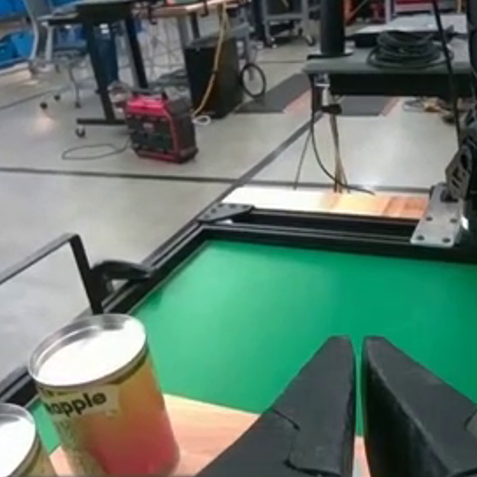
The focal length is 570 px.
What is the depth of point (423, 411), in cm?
7.3
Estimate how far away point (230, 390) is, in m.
0.503
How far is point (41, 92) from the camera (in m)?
5.625
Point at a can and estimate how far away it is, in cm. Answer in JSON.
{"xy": [92, 369], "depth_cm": 32.0}
